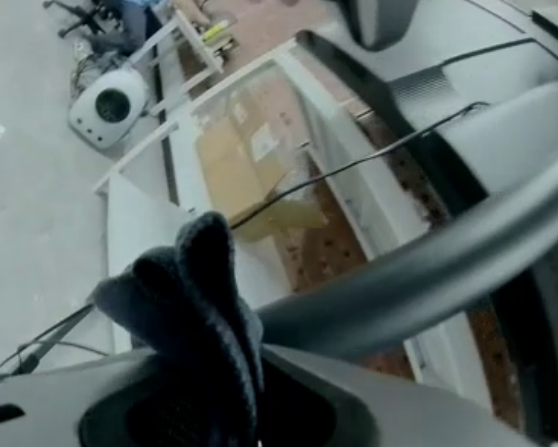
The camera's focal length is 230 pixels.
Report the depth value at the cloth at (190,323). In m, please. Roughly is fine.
0.07 m

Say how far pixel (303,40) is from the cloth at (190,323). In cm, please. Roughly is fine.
56 cm

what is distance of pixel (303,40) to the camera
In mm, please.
430 mm

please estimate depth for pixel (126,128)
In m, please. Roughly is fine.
1.11 m

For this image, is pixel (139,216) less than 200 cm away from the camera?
Yes

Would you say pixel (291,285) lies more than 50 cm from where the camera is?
Yes

